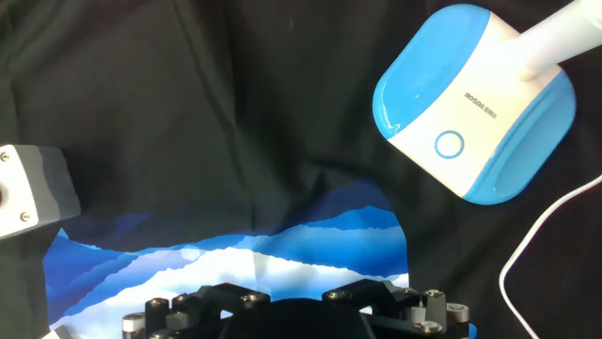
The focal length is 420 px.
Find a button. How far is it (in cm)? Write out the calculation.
Position in the image: (450, 141)
Endpoints: (435, 145), (463, 145)
Apparent size = 463 − 435 = 28 px
Physical size ≈ 2.5 cm
Depth = focal length × physical size / apparent size = 420 × 2.5 / 28 = 37.5 cm
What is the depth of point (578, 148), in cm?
42.7
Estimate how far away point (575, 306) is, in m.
0.43
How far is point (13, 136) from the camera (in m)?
0.41
